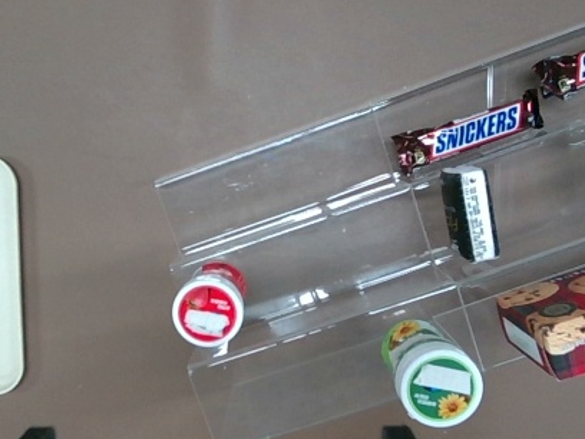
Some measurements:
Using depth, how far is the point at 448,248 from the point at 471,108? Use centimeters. Roughly 13.8 centimeters
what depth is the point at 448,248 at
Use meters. Roughly 0.579 meters
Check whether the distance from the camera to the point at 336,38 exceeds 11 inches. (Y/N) Y
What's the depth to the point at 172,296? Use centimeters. Roughly 58.7 centimeters
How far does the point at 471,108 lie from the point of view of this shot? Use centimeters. Roughly 56.3 centimeters
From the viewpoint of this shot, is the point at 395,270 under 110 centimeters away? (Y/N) Y
